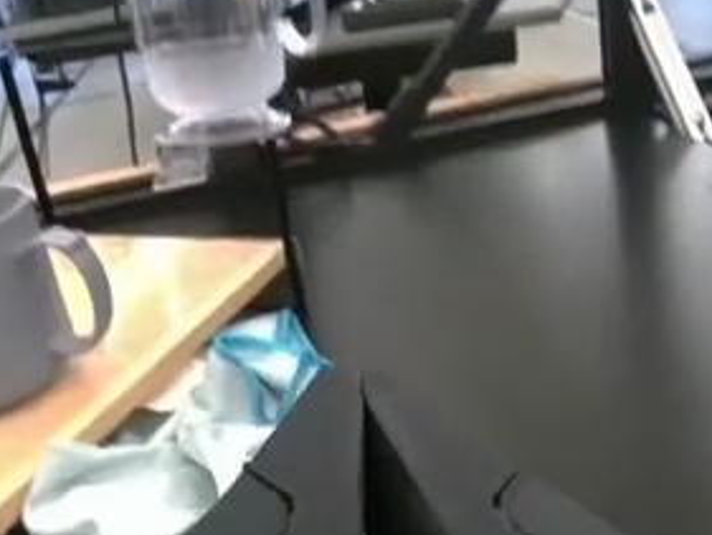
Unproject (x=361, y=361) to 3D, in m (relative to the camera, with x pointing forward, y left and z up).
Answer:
(0.453, -0.001, -0.051)

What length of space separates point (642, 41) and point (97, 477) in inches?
23.98

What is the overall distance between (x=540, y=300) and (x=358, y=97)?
25.10 inches

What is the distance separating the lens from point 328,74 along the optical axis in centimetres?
104.5

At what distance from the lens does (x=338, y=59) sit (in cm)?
103.1

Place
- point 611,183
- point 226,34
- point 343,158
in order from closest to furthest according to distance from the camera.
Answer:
point 226,34 < point 611,183 < point 343,158

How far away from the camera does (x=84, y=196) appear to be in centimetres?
80.1

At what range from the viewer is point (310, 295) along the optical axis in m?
0.533

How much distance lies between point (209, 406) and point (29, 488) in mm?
88

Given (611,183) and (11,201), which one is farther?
(611,183)

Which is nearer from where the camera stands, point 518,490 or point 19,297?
point 518,490

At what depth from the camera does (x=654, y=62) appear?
2.397 feet

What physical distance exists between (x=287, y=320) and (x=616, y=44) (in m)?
0.458

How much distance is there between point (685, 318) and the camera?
44.1 cm

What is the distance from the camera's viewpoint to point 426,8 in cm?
100.1

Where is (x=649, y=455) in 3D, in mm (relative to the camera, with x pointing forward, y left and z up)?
(352, -121, -78)

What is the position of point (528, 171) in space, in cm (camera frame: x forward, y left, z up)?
(67.2, -13.6, 7.7)

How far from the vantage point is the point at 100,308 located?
0.365 m

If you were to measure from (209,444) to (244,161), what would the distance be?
45.2cm

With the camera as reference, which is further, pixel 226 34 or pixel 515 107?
pixel 515 107

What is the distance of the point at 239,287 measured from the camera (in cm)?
47.2

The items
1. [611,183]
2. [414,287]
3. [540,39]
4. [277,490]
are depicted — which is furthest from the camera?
[540,39]

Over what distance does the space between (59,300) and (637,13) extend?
22.65 inches
